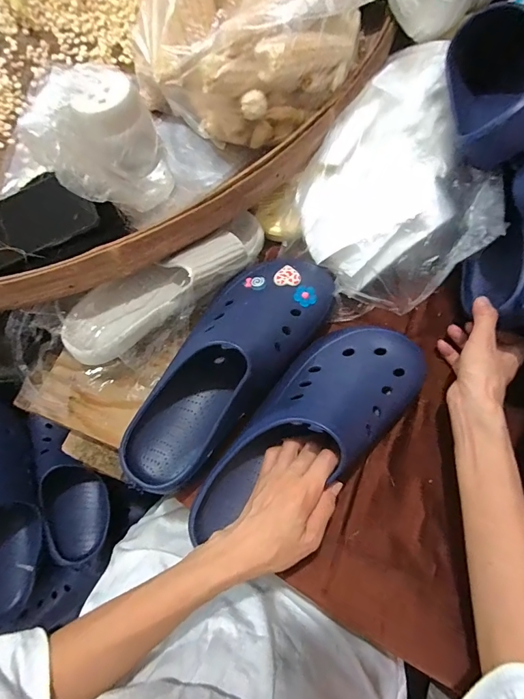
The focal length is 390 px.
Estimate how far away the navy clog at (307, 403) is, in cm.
38.6
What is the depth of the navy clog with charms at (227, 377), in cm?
41.2
